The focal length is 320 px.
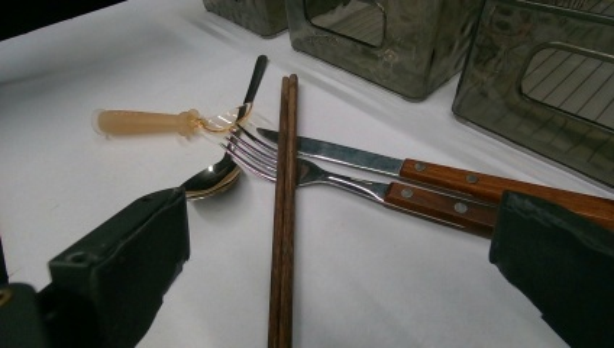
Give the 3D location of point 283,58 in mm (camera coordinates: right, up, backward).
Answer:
(-22, 110, -296)

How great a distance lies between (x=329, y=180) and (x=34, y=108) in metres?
0.30

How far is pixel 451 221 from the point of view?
0.15m

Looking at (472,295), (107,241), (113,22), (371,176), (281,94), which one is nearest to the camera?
(107,241)

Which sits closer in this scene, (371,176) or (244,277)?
(244,277)

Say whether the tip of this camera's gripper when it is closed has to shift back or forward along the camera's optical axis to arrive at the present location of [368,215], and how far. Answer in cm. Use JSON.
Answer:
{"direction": "forward", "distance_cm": 5.7}

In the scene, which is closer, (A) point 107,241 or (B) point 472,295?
(A) point 107,241

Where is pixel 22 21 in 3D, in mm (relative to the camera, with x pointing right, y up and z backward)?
(-407, 221, -449)

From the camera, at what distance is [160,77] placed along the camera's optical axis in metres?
0.30

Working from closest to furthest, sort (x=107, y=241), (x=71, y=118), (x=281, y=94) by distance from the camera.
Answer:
1. (x=107, y=241)
2. (x=281, y=94)
3. (x=71, y=118)

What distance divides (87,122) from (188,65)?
105 mm

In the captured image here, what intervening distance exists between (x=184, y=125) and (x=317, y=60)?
0.13 meters

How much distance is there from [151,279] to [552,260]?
0.292ft

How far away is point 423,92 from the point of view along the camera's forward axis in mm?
221

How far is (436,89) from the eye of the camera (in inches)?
9.09

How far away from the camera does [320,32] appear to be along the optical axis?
259mm

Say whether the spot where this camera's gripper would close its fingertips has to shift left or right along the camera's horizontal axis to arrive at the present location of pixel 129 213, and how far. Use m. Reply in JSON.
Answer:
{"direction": "left", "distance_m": 0.050}

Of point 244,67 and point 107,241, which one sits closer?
point 107,241

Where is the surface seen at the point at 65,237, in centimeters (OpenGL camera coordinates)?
(-14.4, -3.7, -18.7)

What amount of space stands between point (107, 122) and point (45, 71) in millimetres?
191

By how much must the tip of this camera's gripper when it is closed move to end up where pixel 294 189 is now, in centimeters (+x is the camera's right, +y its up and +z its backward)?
(-1.6, 0.0, -7.0)

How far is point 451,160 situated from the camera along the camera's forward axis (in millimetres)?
187

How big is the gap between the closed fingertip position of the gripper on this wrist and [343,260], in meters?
0.06

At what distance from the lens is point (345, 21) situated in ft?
1.09

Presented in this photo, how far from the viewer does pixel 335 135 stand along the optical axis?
0.21m

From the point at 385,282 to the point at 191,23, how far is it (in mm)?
378

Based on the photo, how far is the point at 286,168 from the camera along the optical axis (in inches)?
7.52
